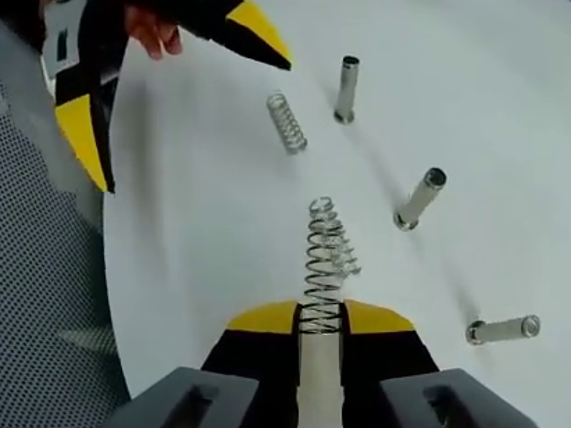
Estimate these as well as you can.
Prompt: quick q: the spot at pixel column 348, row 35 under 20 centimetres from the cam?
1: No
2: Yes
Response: 1

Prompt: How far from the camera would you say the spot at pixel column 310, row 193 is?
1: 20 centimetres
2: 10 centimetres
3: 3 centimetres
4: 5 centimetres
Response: 1

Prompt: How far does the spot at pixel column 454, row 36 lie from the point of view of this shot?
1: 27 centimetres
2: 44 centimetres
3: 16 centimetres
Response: 1

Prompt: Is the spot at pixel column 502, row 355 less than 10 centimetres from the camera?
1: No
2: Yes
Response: 1

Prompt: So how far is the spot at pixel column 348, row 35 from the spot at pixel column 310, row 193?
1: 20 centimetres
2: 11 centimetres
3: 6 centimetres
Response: 1

